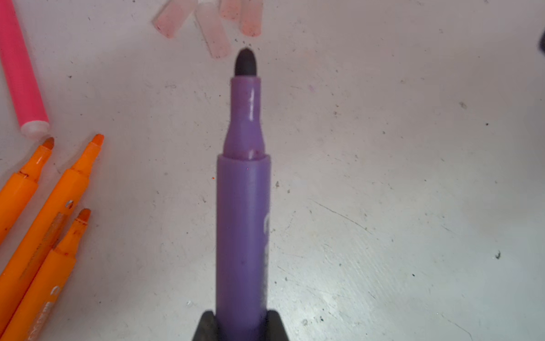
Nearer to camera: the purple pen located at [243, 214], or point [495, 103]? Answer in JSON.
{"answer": "purple pen located at [243, 214]"}

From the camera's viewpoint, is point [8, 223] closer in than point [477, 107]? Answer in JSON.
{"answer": true}

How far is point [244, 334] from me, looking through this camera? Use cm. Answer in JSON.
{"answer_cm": 8.1}

